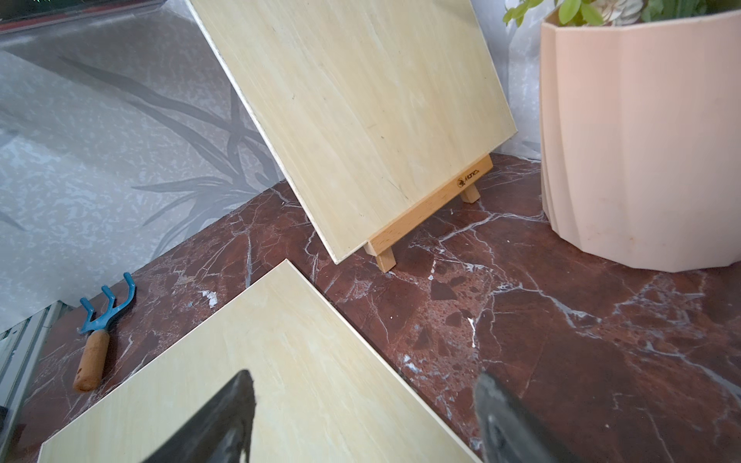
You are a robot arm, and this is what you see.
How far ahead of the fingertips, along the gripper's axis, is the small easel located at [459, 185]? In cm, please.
26 cm
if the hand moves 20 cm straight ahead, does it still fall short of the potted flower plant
Nope
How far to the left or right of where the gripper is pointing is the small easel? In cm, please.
Right 12 cm
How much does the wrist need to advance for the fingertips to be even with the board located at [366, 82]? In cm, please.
26 cm
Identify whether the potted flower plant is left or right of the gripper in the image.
Right
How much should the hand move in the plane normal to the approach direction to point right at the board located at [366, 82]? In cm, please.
Right 0 cm, up 10 cm
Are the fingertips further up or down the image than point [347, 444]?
Up
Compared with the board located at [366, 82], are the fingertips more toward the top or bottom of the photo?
Bottom
